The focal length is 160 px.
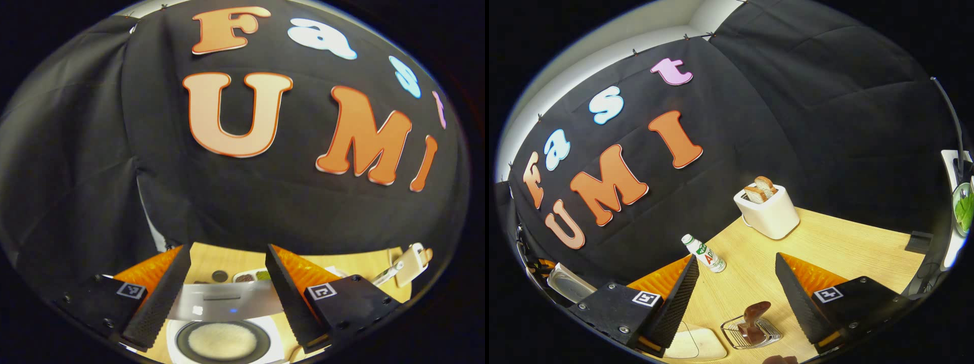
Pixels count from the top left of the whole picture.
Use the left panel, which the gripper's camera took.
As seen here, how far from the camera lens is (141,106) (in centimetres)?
43.4

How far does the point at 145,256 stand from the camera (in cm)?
74.3

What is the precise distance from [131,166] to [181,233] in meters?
0.474

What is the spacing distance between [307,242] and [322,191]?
0.926 ft

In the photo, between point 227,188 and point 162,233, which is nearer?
point 227,188

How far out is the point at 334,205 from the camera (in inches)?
18.71

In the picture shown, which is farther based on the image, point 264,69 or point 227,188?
point 227,188

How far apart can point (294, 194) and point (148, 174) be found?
1.912ft

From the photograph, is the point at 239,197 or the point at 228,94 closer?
the point at 228,94

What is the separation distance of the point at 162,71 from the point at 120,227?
28.31 inches

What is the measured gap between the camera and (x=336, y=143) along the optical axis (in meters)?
0.378

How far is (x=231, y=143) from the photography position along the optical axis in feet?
1.520

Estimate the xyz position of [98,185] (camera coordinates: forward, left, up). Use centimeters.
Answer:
(40.7, 51.0, -1.3)

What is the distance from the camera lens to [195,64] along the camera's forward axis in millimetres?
340

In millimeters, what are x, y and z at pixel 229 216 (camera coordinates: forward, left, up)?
(625, 50, -156)

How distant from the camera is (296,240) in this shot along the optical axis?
609 mm

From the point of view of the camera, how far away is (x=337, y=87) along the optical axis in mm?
295
